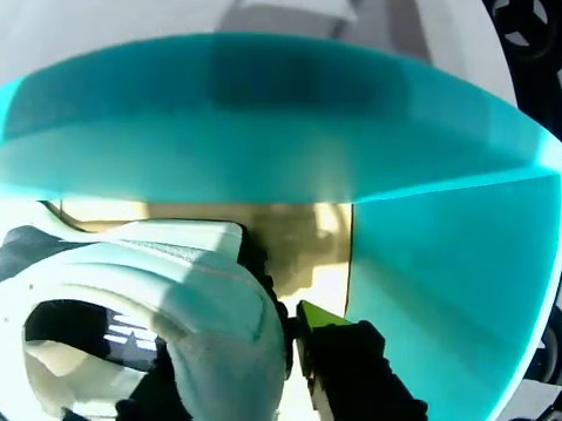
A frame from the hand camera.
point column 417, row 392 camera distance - 7.6 cm.
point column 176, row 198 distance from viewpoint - 13.1 cm.
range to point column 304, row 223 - 15.7 cm.
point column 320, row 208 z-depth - 15.8 cm.
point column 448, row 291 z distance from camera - 7.2 cm.
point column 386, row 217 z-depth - 12.0 cm.
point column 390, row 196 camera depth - 11.2 cm.
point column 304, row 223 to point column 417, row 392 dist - 11.8 cm.
